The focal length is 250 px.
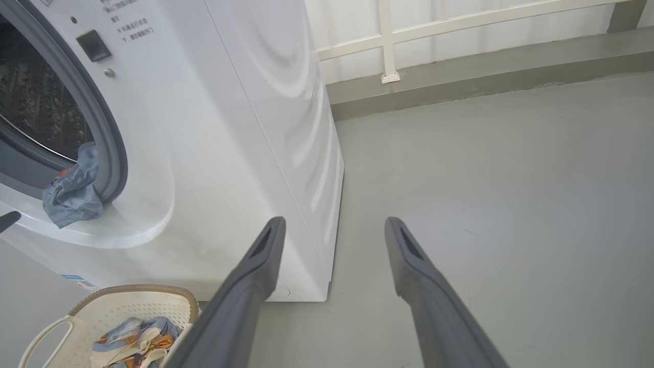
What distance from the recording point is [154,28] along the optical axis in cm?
16.5

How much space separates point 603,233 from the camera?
0.39 metres

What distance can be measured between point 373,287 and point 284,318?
6.45 inches

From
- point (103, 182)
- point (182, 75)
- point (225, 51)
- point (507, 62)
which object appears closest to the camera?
point (182, 75)

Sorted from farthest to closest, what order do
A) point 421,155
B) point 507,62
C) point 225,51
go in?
point 507,62 → point 421,155 → point 225,51

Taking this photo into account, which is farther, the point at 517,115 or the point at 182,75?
the point at 517,115

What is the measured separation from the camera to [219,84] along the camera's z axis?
0.20 metres

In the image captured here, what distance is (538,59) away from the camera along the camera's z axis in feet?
2.50

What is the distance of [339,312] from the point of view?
0.42 m

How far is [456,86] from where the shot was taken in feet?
2.58

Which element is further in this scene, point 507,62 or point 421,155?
point 507,62

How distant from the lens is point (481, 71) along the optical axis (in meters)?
0.79

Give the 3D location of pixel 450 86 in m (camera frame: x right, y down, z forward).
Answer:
(0.390, -0.304, 0.790)

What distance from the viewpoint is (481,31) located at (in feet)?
2.79

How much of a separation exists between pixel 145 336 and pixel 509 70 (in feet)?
3.66

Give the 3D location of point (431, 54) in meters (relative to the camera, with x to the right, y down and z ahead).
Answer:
(0.384, -0.469, 0.916)

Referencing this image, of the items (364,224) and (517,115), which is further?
(517,115)

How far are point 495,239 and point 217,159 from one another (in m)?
0.47

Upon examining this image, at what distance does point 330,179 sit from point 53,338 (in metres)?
0.54

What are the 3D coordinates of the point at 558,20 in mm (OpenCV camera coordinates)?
(777, -543, 798)

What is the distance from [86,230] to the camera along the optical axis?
381 mm

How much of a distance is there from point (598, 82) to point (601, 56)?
0.07 metres

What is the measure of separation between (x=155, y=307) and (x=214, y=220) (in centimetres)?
28.1
